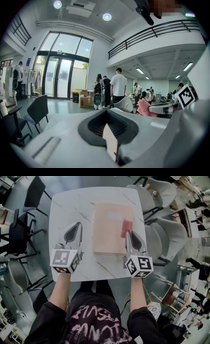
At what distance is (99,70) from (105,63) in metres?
0.685

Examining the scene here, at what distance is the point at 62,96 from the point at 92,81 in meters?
1.863

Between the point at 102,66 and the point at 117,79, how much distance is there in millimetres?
2013

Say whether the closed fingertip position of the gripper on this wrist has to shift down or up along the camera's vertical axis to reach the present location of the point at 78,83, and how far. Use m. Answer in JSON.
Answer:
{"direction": "up", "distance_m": 0.152}

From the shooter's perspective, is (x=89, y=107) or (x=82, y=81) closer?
(x=89, y=107)

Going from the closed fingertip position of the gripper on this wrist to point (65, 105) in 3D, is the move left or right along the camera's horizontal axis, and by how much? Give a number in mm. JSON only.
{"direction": "left", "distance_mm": 1739}

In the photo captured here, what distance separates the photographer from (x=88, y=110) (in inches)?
70.17

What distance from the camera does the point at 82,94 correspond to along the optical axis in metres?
2.208

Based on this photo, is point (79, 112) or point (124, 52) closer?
point (79, 112)

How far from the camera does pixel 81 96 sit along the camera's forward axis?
1984 mm

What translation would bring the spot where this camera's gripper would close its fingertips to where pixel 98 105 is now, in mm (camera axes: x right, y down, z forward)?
(-291, 801, 1815)

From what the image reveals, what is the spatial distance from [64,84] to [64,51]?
1884 mm

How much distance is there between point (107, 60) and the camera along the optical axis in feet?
10.608

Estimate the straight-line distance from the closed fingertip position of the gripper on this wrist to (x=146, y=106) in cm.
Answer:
19.6

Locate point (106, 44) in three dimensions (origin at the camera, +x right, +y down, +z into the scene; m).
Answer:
(0.020, -3.051, 3.162)

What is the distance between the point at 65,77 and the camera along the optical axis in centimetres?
221.9

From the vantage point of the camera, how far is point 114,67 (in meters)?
3.627

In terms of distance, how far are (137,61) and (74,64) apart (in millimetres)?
3356

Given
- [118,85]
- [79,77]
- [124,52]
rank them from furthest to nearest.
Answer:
[79,77]
[124,52]
[118,85]

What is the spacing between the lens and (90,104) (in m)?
2.107

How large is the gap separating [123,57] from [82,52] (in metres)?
2.438

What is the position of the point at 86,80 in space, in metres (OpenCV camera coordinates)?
(-1.085, -0.230, 2.710)

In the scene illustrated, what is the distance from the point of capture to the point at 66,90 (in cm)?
227.6

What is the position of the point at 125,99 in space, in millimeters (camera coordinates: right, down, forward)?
(463, 345, 1123)

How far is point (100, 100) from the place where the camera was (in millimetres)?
1856

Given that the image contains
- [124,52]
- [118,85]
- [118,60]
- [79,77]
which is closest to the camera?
[118,85]

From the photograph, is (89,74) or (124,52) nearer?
(124,52)
